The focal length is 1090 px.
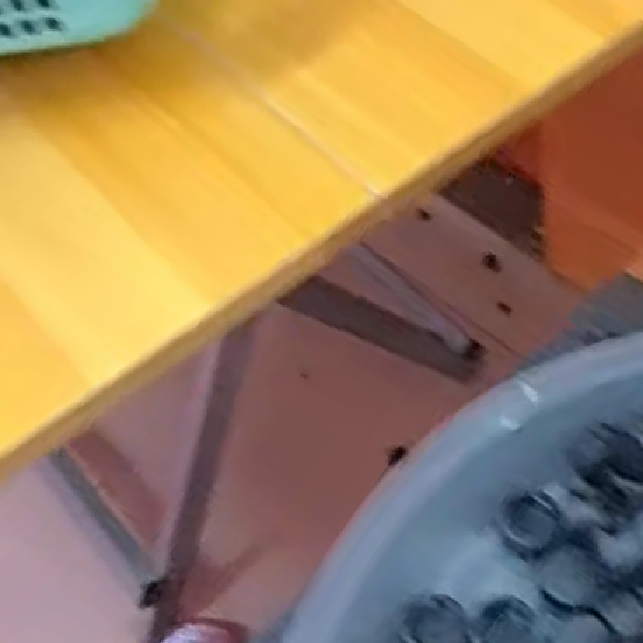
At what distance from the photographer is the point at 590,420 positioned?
0.955 feet

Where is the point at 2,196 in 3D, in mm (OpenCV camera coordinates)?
(-145, -57, 528)

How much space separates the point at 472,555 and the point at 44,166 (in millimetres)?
319

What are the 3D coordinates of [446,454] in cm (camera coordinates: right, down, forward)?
(3.2, 3.4, 27.8)

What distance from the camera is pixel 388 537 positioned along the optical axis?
274 millimetres

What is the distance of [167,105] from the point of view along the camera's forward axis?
498mm

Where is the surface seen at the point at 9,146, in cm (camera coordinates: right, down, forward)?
(-13.7, -7.7, 51.1)

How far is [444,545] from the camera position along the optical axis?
287 mm

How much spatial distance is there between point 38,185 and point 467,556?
319 mm

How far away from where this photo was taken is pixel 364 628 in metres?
0.268

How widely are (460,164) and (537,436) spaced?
8.14 inches

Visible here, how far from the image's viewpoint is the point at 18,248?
556mm

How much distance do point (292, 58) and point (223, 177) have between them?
6.3cm

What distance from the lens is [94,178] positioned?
1.726ft

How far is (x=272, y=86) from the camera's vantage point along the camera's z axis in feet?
1.654

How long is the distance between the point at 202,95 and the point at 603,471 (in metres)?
0.286

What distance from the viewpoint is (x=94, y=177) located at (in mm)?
526
